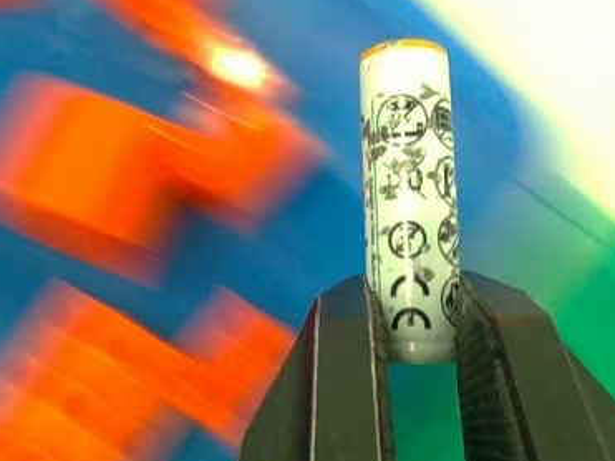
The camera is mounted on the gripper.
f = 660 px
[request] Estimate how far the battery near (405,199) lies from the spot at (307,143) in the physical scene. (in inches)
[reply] 3.3 in
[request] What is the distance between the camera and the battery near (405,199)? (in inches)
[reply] 3.7 in
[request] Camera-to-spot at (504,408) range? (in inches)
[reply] 2.6 in
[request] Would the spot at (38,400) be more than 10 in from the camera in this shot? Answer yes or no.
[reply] no
